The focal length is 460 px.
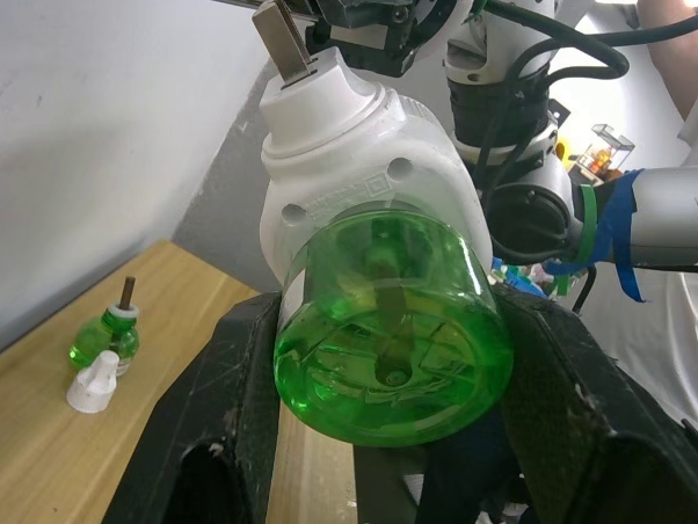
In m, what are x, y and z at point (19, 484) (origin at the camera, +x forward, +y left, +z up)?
(0.241, 0.177, -0.119)

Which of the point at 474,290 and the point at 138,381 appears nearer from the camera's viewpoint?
the point at 474,290

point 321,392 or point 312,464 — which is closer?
point 321,392

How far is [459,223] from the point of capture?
104mm

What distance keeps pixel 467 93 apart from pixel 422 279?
0.690 ft

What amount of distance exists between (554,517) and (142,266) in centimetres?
48.6

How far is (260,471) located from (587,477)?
4.6cm

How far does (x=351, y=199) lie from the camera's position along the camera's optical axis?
10.1cm

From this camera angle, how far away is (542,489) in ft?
0.230

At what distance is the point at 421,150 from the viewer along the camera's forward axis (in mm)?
98

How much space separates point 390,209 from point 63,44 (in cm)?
20.3

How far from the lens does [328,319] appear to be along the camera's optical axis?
0.074 meters

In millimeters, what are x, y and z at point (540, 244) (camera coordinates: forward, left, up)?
(281, -117, 11)

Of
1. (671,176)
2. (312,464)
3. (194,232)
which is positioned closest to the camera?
(671,176)

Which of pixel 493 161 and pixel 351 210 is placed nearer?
pixel 351 210

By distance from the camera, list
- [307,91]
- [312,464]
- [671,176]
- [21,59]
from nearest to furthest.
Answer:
1. [307,91]
2. [21,59]
3. [671,176]
4. [312,464]

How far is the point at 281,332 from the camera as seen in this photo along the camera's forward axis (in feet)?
0.256

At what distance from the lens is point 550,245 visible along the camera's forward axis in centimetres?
27.9

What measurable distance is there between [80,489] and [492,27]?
12.94 inches

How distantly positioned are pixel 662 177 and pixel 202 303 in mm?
420

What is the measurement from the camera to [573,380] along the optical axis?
62 millimetres

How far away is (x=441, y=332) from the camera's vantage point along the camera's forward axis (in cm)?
7.6

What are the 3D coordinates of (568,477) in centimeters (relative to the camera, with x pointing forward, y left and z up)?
(6.4, -3.1, -3.0)
